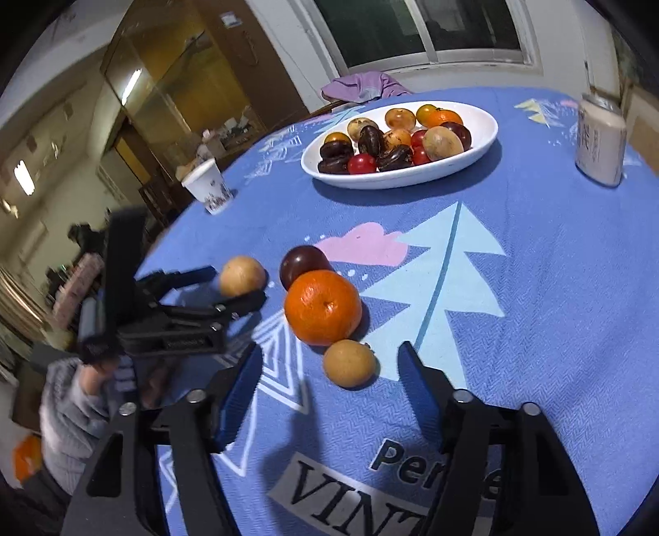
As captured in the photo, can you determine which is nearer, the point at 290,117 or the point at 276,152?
the point at 276,152

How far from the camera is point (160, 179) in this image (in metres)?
1.52

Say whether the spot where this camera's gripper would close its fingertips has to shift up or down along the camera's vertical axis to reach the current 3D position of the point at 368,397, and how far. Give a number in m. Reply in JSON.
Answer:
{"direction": "down", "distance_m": 0.030}

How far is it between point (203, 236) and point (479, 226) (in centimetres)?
38.7

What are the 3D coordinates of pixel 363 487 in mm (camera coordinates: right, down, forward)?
(17, 106, 99)

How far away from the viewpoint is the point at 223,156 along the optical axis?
1185 millimetres

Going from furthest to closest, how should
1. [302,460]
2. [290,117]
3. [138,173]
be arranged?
[138,173] > [290,117] > [302,460]

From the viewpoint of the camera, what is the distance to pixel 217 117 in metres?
1.27

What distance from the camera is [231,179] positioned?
0.52m

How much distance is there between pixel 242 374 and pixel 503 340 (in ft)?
0.45

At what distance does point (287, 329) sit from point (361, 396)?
0.08 metres

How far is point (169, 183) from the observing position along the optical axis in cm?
156.5

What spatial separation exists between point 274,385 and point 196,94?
67.48 inches

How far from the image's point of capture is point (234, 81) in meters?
0.89

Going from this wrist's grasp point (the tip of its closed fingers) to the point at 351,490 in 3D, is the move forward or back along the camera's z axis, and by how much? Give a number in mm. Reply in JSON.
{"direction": "back", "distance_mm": 31}

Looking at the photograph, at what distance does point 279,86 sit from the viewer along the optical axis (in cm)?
110.8

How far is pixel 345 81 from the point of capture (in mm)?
912

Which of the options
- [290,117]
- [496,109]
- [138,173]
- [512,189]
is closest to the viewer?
[512,189]

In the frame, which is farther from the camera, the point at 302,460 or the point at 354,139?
the point at 354,139

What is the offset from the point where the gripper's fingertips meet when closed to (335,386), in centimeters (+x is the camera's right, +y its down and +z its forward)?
(0.1, 2.8, 1.7)

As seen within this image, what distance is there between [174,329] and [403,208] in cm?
21.4

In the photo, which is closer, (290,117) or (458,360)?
(458,360)

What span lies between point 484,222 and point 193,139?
6.480 ft

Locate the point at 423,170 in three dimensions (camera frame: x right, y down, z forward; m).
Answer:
(0.079, -0.094, 0.192)

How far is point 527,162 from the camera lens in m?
0.20

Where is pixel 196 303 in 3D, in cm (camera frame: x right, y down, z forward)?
(-15.5, 2.6, 26.3)

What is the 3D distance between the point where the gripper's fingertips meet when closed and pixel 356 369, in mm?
16
